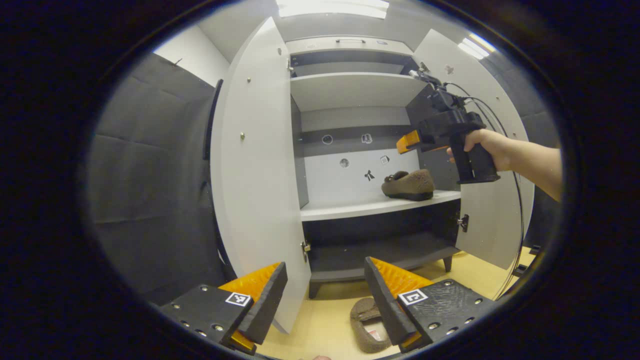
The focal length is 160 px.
Measured in 3D, the distance from the point at [257, 136] to the point at [244, 267] is 19.1 cm.
Between the point at [209, 197] and the point at [243, 142], the one that comes first in depth is the point at [243, 142].
The front-to-back separation from the point at [244, 267] back to the point at [424, 117] is 36.8 cm.
By my estimate, the point at [432, 220] is 52.7 cm from the camera.
Relative to the camera, the point at [230, 184] sits at a depth of 14.1 cm.
The picture puts the point at [257, 136] at a depth of 20.7 cm.
Taking depth into account, the point at [243, 142] and the point at [432, 220] are 70.2 cm apart.
